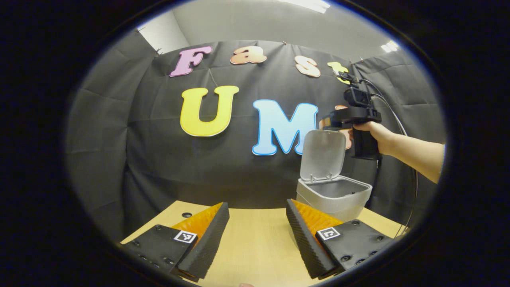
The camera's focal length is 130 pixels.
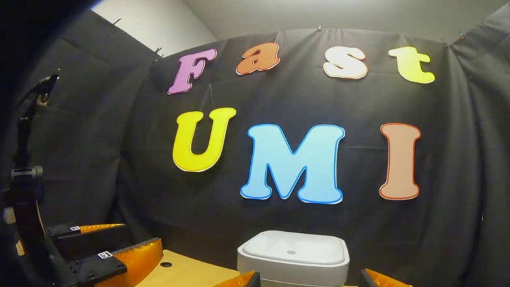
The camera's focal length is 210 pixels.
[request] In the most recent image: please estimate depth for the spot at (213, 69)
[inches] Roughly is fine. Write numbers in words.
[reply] forty inches
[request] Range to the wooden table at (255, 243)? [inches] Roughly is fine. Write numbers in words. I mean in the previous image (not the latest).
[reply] fifteen inches
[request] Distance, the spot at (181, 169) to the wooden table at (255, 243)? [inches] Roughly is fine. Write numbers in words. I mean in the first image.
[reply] twenty-five inches
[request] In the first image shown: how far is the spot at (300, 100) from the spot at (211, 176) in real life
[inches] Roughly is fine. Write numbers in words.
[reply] thirty-one inches
